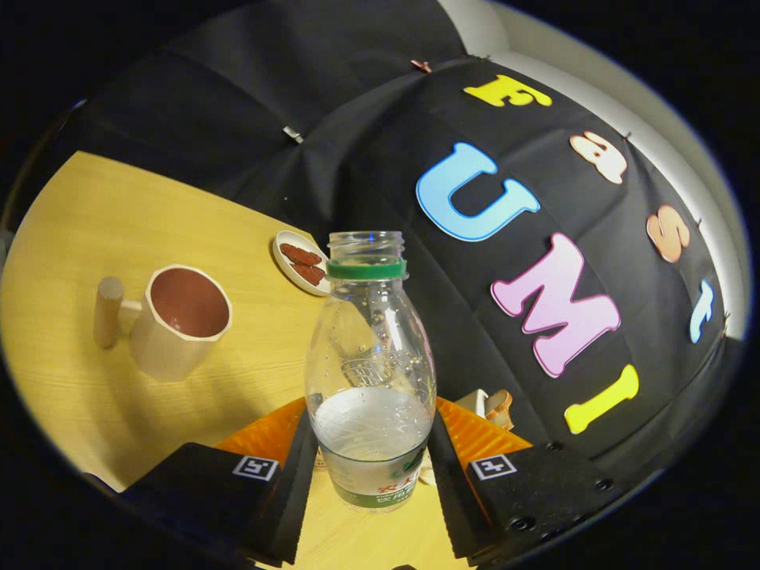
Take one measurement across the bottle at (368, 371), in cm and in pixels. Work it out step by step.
True size ~ 5.5 cm
Endpoints: (305, 371), (434, 371)
Size in the image = 434 - 305 = 129 px
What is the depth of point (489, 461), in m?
0.067
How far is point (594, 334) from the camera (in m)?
0.526
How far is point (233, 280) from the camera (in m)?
0.445
